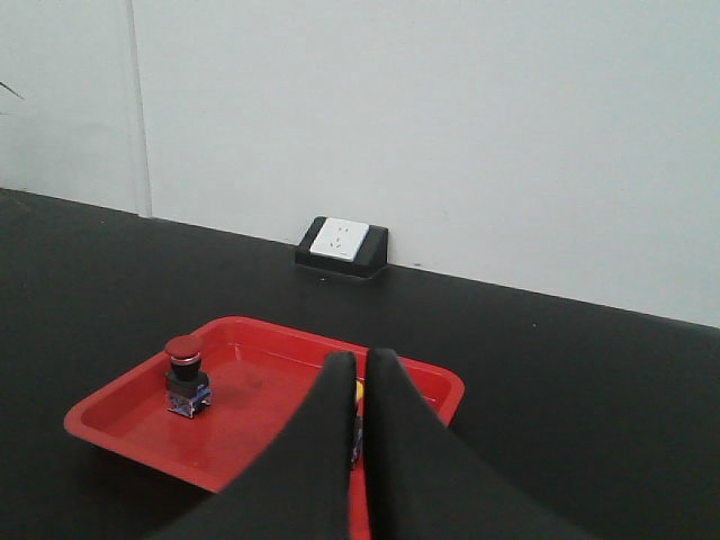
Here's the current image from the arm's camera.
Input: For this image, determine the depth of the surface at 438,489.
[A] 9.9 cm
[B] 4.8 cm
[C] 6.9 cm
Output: C
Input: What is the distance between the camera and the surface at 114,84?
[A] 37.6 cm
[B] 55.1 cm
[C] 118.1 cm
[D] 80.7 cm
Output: C
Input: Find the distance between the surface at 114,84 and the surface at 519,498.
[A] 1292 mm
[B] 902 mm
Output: A
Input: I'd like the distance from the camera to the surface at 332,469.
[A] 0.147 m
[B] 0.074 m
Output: B
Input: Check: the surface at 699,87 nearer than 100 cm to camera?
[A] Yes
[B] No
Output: A
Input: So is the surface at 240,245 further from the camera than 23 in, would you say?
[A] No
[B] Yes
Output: B
